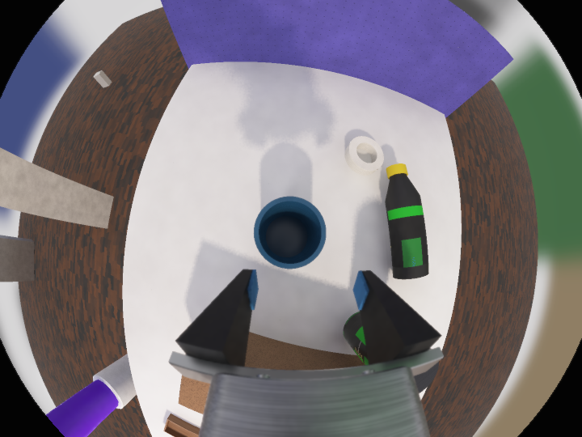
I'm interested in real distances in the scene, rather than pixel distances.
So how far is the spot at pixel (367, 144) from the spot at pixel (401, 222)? 12 centimeters
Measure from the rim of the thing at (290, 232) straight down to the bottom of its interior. 7 centimeters
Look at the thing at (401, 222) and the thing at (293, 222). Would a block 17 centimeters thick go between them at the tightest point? No
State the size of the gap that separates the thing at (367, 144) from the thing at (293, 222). 10 centimeters
